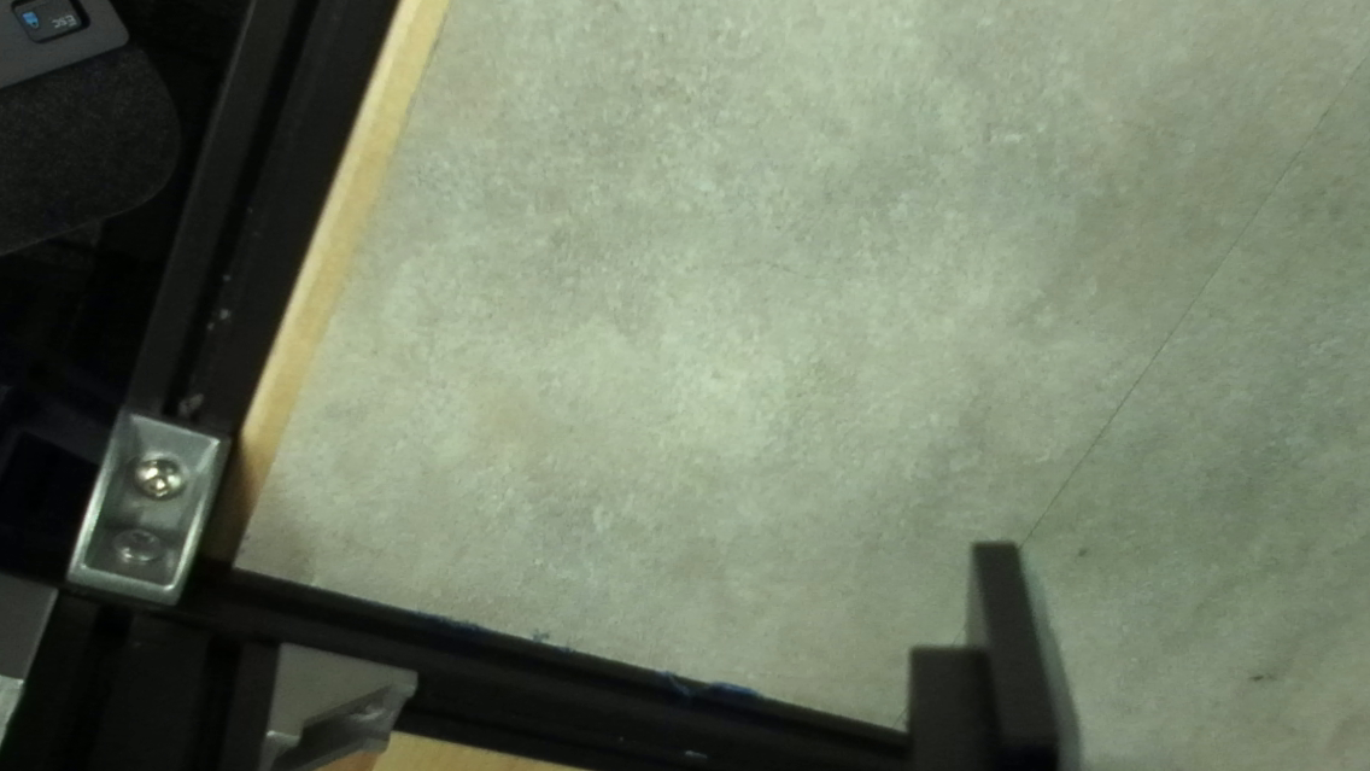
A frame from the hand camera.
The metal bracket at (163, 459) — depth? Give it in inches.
It's about 9.8 in away.
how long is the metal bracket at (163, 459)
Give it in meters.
Looks like 0.034 m.
